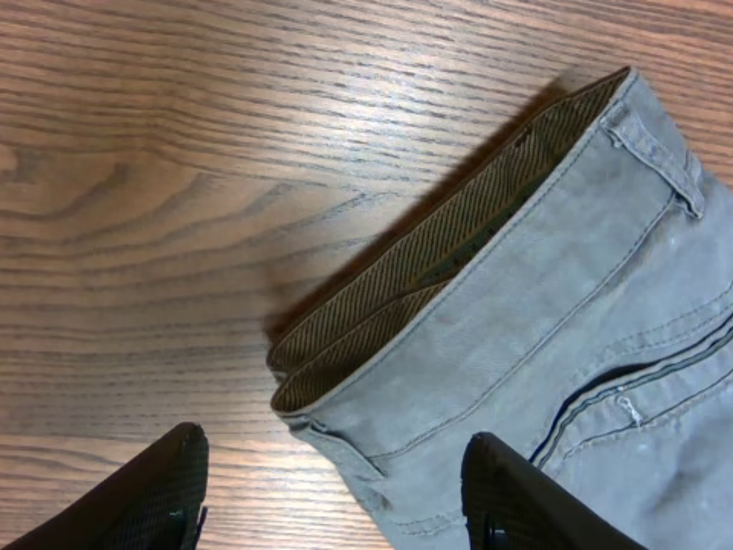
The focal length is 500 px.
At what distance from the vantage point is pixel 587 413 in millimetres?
239

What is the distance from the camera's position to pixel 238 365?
0.215 meters

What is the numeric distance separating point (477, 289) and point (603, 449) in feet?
0.407

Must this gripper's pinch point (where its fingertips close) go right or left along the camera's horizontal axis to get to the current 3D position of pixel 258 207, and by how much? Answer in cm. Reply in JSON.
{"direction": "left", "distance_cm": 3.7}

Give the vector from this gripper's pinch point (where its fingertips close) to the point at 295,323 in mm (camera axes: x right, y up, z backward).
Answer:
(-25, 13, -118)

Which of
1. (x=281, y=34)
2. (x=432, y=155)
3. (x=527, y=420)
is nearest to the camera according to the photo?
(x=281, y=34)

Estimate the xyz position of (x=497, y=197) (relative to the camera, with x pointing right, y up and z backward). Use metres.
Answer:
(0.052, 0.031, -0.201)

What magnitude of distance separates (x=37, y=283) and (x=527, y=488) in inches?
7.72

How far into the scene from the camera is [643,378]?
0.241 meters

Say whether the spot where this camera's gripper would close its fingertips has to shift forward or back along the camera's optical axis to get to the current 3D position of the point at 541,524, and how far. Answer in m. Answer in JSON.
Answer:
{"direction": "back", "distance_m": 0.032}

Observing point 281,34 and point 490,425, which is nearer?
point 281,34

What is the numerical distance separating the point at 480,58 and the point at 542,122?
0.119 ft

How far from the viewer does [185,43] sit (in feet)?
0.578

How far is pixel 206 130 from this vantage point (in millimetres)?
186

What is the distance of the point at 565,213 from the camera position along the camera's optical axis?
0.645 feet

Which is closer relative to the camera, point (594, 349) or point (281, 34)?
point (281, 34)

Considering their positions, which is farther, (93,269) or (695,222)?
(695,222)

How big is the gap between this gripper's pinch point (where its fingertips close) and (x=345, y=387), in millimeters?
88

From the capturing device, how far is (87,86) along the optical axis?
17.4cm

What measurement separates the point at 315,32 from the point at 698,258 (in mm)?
190

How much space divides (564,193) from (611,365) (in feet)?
0.301

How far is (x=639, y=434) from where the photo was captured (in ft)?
0.826

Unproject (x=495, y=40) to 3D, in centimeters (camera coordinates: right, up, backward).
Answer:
(5.1, 9.2, -19.8)

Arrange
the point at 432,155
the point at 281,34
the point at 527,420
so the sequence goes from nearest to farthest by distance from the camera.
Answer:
the point at 281,34
the point at 432,155
the point at 527,420

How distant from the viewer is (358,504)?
0.249m

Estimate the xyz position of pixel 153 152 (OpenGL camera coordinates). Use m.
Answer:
(-0.081, 0.047, -0.184)

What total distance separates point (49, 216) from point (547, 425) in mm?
232
